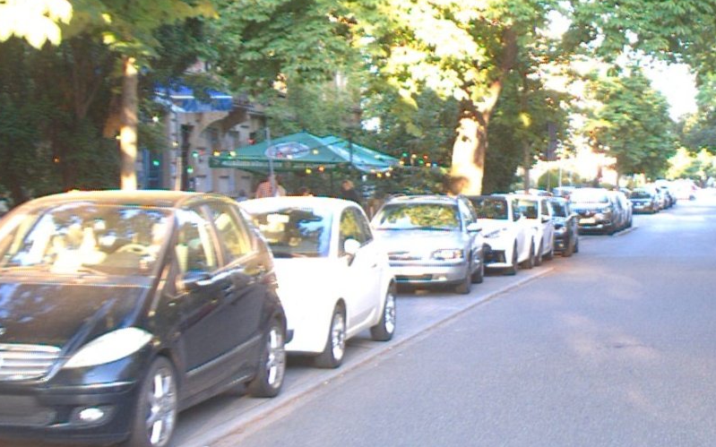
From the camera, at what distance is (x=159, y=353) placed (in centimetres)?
909

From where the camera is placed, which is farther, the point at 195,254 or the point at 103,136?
the point at 103,136

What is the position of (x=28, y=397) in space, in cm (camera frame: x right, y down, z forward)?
(-196, 98, 866)

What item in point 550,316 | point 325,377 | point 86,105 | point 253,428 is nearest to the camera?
point 253,428

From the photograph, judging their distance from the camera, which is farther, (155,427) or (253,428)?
(253,428)

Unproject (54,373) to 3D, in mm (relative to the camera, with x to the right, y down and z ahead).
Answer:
(-1805, 847, 8678)

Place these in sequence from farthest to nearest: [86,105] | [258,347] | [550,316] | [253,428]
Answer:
[86,105] → [550,316] → [258,347] → [253,428]

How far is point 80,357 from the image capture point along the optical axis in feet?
28.8

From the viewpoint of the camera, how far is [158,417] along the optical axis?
9.07 meters

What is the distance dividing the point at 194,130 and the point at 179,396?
3621 centimetres

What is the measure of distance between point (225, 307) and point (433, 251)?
1145cm

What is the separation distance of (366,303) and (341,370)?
1686mm

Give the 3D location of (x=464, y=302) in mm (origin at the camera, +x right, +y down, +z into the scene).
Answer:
(1447, 1016, 19545)

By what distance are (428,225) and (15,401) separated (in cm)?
1408

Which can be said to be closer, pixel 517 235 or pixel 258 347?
pixel 258 347

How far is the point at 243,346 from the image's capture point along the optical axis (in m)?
10.9

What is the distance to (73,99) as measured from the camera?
20.8 meters

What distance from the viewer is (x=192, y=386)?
9.87 metres

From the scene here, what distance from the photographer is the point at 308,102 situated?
50344mm

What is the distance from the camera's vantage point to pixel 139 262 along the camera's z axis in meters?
9.40

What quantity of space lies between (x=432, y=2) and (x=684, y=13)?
804cm

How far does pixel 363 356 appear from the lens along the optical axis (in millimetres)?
13802

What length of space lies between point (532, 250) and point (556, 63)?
59.9 ft
